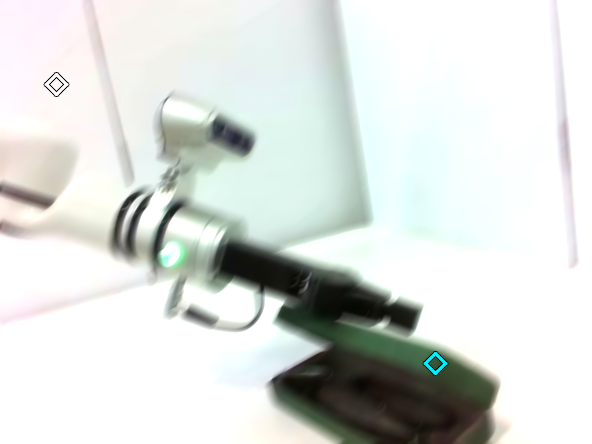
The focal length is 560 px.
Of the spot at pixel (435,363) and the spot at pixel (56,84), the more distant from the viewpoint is the spot at pixel (56,84).
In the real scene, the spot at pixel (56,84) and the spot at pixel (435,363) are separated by 57.3 centimetres, point to point.
